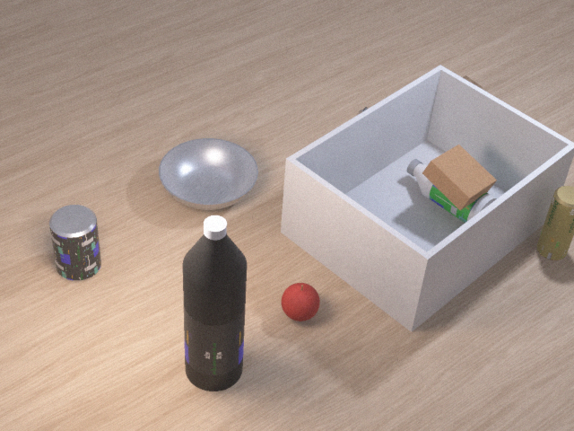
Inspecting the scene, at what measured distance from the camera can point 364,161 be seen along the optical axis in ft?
5.899

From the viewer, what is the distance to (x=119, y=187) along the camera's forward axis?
5.894 ft

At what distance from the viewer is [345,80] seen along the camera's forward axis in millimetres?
2066

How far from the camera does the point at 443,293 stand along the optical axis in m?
1.604

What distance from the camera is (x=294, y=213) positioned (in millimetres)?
1677

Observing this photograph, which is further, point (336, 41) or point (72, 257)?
point (336, 41)

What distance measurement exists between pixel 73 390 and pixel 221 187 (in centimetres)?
49.4

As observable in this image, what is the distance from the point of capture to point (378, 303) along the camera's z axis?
162.2 centimetres

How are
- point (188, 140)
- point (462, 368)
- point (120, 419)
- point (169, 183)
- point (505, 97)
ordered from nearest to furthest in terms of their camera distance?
point (120, 419)
point (462, 368)
point (169, 183)
point (188, 140)
point (505, 97)

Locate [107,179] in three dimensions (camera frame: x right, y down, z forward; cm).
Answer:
(-32.7, -6.6, 181.0)

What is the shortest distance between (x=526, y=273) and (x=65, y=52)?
1.047 meters

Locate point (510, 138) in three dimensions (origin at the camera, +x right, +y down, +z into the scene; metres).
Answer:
(0.400, -0.137, 1.777)

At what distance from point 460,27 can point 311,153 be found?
75.2 cm

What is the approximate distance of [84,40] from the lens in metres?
2.114

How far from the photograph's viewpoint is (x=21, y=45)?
2090 mm

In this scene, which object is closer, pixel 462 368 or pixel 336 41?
pixel 462 368

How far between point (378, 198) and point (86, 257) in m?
0.541
